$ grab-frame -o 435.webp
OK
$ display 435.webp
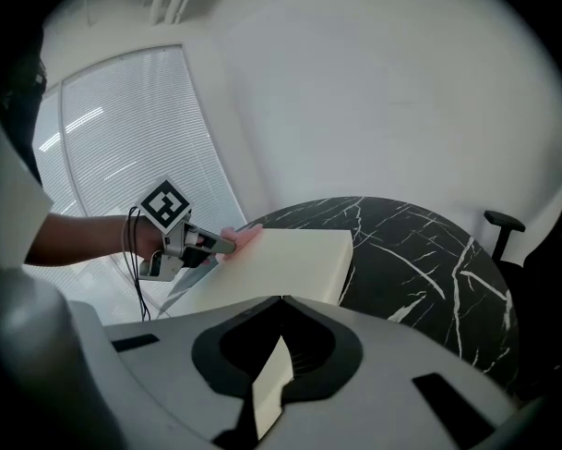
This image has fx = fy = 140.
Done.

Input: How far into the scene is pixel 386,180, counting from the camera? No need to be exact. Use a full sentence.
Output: By my estimate, pixel 386,180 is 568 mm from the camera.
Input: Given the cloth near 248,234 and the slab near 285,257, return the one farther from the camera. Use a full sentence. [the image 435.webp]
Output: Of the cloth near 248,234 and the slab near 285,257, the one farther from the camera is the cloth.
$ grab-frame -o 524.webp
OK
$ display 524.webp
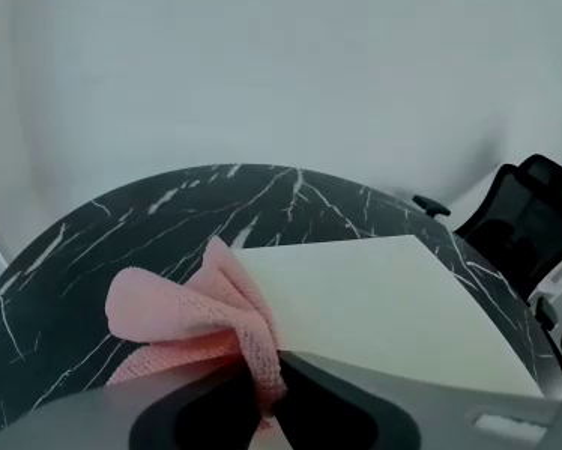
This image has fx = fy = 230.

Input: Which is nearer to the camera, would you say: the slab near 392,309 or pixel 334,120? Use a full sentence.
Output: Of the two, the slab near 392,309 and pixel 334,120, the one nearest the camera is the slab near 392,309.
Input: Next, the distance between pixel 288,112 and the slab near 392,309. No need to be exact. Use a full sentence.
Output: The segment joining pixel 288,112 and the slab near 392,309 has a length of 662 mm.
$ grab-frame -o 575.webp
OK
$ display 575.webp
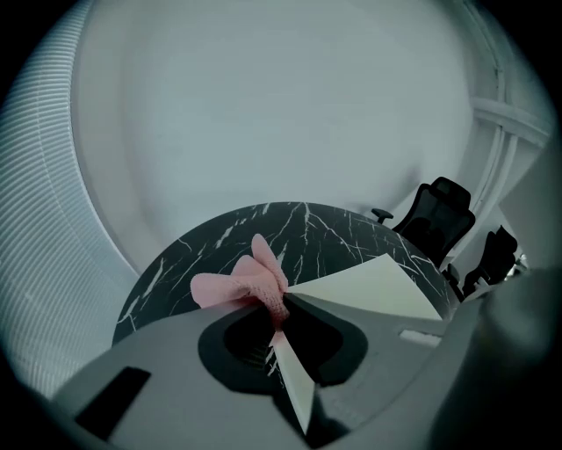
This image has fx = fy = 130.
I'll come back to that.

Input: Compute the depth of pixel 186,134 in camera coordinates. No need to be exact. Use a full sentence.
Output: From the viewpoint of this photo, pixel 186,134 is 473 mm away.
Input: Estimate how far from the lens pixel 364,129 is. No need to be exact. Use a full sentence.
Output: The camera's distance to pixel 364,129 comes out to 547 mm.
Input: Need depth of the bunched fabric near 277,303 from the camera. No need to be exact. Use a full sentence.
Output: The depth at the bunched fabric near 277,303 is 86 mm.
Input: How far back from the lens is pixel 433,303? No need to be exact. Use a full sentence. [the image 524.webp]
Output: Seen from the camera, pixel 433,303 lies at a depth of 175 mm.
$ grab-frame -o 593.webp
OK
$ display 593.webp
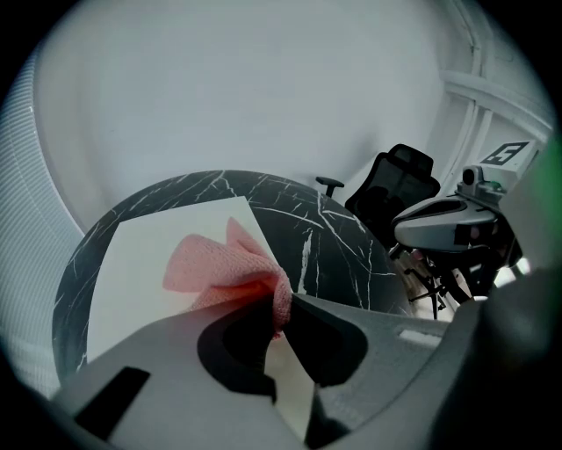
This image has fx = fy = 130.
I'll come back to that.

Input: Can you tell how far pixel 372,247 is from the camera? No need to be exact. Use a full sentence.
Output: Pixel 372,247 sits 278 mm from the camera.
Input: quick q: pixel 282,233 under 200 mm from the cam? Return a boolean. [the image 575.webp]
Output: False
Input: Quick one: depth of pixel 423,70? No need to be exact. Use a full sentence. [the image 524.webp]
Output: The distance between the lens and pixel 423,70 is 628 mm.
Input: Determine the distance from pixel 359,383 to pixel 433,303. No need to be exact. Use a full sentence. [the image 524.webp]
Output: From pixel 359,383 to pixel 433,303 it is 155 mm.
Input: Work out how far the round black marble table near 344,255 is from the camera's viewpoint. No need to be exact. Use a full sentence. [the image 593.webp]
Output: By my estimate, the round black marble table near 344,255 is 251 mm from the camera.
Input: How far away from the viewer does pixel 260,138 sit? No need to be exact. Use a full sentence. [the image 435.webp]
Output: The distance from the camera to pixel 260,138 is 1021 mm.
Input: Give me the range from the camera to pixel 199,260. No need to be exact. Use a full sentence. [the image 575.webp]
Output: The range from the camera to pixel 199,260 is 239 mm.
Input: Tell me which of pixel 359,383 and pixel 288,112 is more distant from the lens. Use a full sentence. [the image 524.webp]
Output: Comparing pixel 288,112 and pixel 359,383, the more distant object is pixel 288,112.
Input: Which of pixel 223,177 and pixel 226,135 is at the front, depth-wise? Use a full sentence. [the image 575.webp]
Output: Between pixel 223,177 and pixel 226,135, the one more in the foreground is pixel 226,135.
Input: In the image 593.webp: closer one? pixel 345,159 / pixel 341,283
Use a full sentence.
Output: Checking pixel 345,159 against pixel 341,283, the one with less depth is pixel 341,283.
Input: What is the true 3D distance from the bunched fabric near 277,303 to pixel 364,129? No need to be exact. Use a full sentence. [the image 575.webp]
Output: The Euclidean distance from the bunched fabric near 277,303 to pixel 364,129 measures 865 mm.
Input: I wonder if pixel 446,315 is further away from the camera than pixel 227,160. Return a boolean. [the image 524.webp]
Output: False
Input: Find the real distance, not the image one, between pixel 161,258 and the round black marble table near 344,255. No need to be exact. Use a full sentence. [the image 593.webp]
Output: As the crow flies, pixel 161,258 to the round black marble table near 344,255 is 300 mm.
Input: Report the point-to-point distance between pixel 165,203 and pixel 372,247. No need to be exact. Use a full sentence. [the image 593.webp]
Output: Taking depth into account, pixel 165,203 and pixel 372,247 are 544 mm apart.
